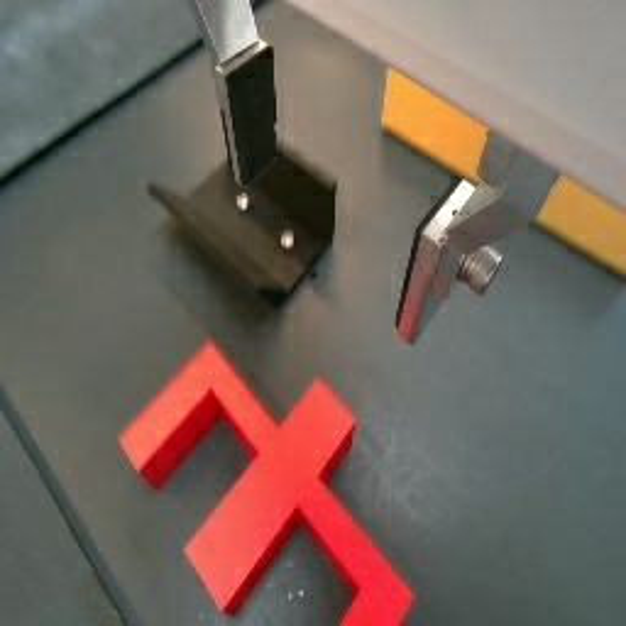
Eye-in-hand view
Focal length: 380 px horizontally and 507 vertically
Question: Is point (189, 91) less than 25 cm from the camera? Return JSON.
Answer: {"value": false}

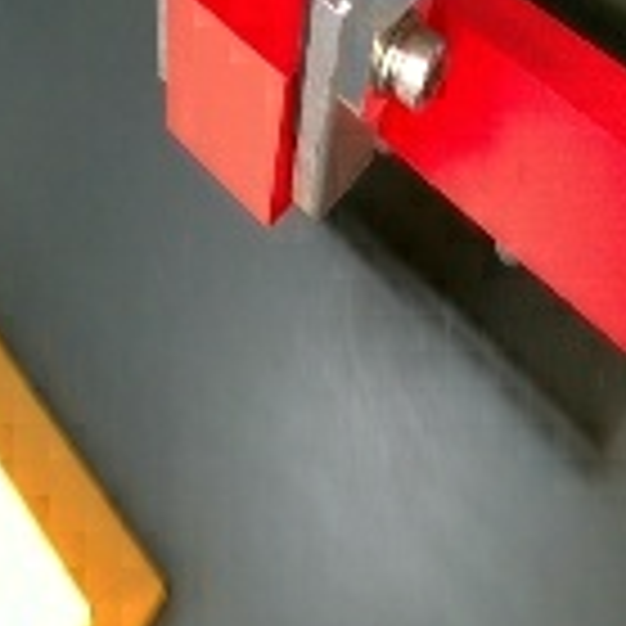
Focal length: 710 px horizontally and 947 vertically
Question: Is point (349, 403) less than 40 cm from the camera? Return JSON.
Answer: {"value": true}

